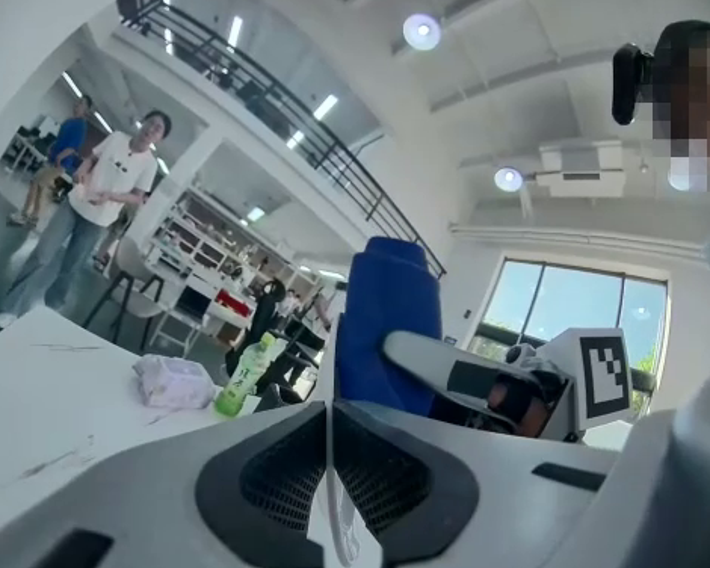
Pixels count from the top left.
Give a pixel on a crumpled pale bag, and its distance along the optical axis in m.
(x=177, y=384), 0.33 meters
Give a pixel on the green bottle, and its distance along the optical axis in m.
(x=236, y=378), 0.45 meters
